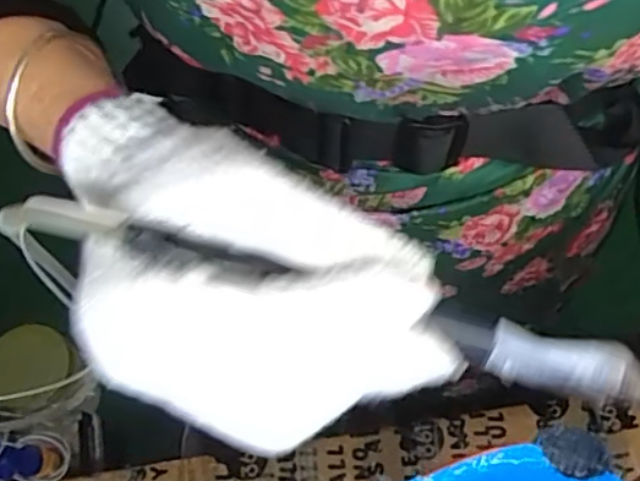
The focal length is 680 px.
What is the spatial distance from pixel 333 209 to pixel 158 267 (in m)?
0.054

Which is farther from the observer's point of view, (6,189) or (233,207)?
(6,189)

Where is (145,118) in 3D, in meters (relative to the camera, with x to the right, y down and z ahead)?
(-0.064, -0.044, 0.250)

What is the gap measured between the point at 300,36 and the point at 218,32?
0.037 meters

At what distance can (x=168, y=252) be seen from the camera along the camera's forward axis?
0.198 metres

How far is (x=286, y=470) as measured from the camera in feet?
1.780

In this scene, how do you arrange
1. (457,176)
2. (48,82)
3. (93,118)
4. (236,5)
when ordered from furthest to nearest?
(457,176) → (48,82) → (93,118) → (236,5)

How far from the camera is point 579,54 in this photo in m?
0.221

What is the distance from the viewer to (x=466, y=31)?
0.204m

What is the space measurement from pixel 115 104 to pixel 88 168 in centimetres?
2.8

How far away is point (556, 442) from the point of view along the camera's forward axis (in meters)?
0.235

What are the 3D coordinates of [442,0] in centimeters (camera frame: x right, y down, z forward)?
(3.5, -6.9, 19.7)

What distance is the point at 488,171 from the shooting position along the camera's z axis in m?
0.342

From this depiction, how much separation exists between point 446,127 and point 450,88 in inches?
2.28

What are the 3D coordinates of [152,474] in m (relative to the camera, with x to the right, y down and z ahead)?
(-0.133, 0.185, 0.543)

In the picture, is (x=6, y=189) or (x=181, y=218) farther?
(x=6, y=189)

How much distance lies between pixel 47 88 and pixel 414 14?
0.512 feet

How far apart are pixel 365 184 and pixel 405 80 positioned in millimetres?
101

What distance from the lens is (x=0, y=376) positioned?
23.79 inches

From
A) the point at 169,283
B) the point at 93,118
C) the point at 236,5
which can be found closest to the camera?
the point at 169,283

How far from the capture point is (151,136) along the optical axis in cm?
23.6

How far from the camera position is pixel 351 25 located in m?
0.215
